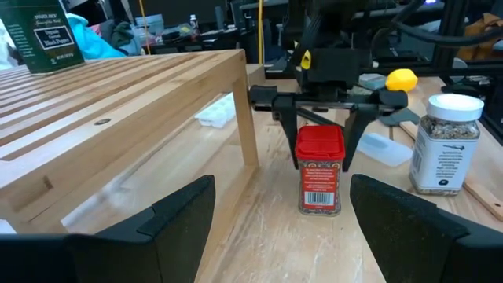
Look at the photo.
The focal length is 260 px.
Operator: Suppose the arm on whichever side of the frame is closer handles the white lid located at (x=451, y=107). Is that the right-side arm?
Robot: Yes
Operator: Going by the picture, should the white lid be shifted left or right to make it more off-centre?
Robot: Right
